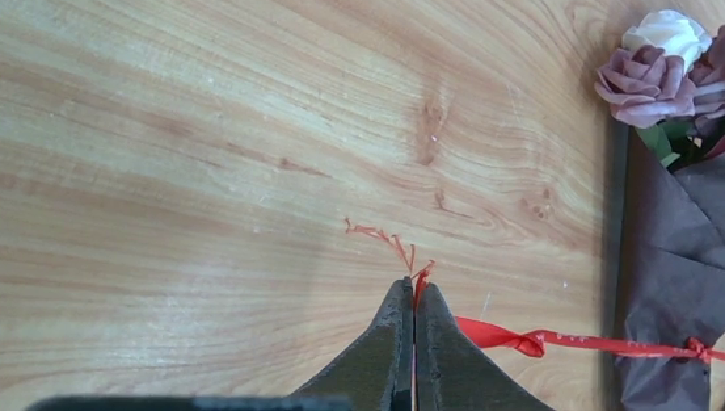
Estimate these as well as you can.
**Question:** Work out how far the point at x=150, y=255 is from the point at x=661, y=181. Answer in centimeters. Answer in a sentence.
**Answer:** The distance from the point at x=150, y=255 to the point at x=661, y=181 is 26.0 cm.

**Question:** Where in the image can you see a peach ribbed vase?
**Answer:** This image doesn't seem to have a peach ribbed vase in it.

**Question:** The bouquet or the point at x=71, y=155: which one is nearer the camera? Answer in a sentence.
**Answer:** Of the bouquet and the point at x=71, y=155, the shallower in depth is the point at x=71, y=155.

